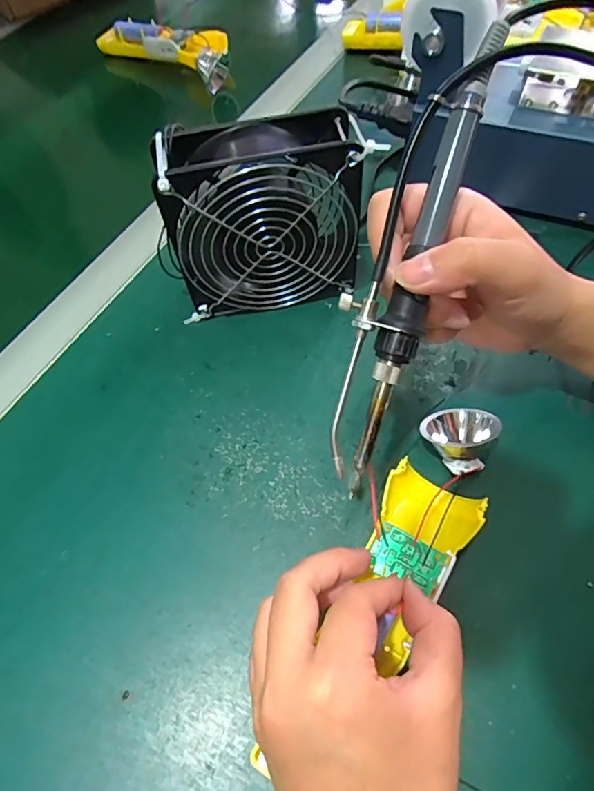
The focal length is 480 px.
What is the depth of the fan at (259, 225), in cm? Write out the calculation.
Opposite edges: (152, 189), (361, 189)
Actual size across the line of sight ≈ 14.1 cm
Size in the image = 361 − 152 = 209 px
Distance from the camera = focal length × actual size ÷ size in the image = 480 × 14.1 ÷ 209 = 32.4 cm
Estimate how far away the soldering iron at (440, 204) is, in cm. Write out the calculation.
Opposite edges: (491, 26), (353, 496)
Actual size across the line of sight ≈ 22.4 cm
Size in the image = √((491 − 353)² + (496 − 26)²) = 490 px
Distance from the camera = focal length × actual size ÷ size in the image = 480 × 22.4 ÷ 490 = 21.9 cm
